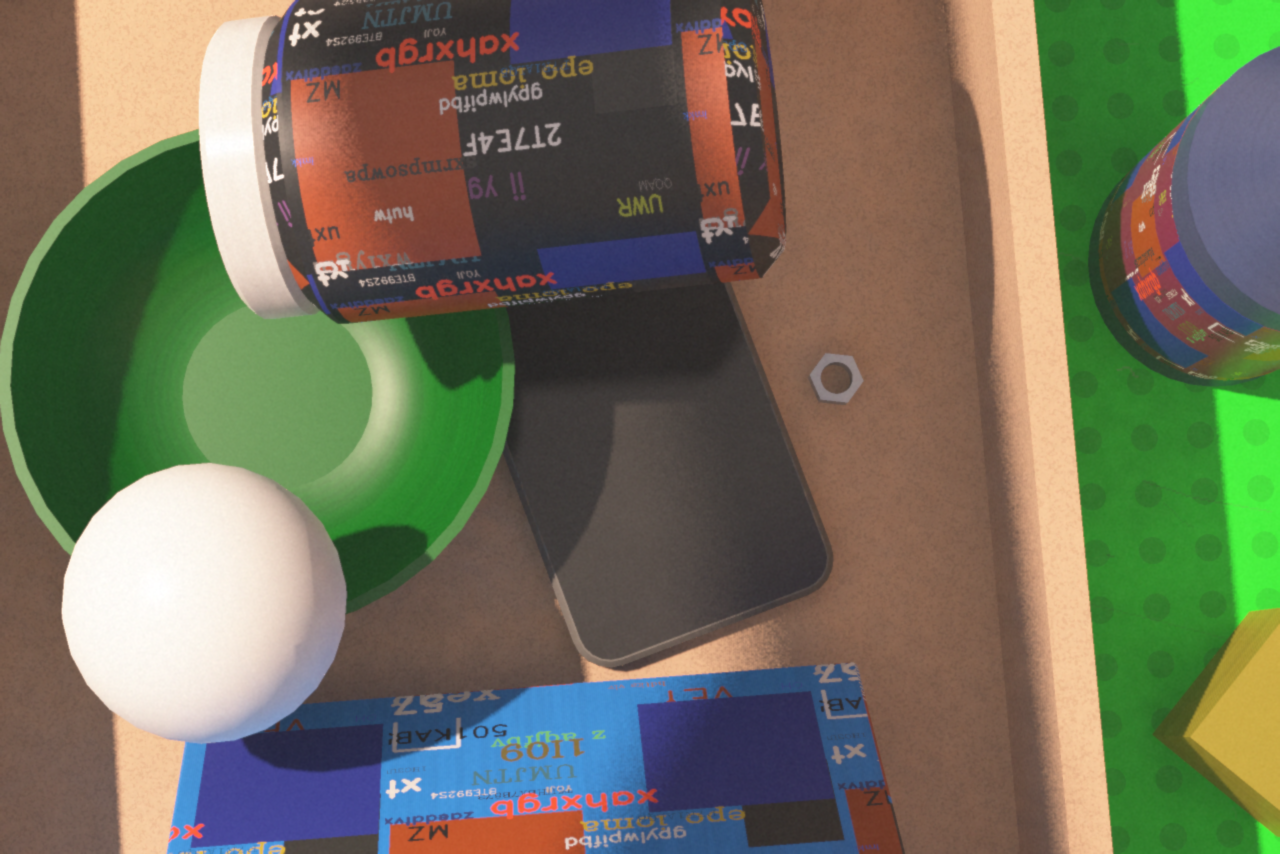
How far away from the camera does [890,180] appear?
707 mm

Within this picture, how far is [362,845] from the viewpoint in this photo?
60.9 centimetres

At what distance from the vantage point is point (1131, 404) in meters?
0.70

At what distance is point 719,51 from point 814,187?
0.478ft

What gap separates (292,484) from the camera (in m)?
0.69

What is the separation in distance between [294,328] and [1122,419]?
0.23m

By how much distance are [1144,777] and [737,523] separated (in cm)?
13.1

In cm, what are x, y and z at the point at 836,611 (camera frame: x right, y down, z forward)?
(5.4, 5.0, 69.4)

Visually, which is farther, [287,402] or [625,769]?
[287,402]

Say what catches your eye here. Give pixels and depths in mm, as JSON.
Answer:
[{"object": "jar", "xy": [489, 152], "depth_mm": 571}]

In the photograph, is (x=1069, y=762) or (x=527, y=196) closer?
(x=527, y=196)

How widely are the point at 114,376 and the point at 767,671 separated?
0.19m

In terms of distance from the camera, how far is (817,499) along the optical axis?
697 mm

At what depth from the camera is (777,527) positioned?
0.69 meters

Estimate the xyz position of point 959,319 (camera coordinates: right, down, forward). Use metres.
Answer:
(0.088, -0.030, 0.703)

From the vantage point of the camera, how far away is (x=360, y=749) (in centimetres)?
64.5

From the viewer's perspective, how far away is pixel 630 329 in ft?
2.27

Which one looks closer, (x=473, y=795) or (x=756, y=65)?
(x=756, y=65)
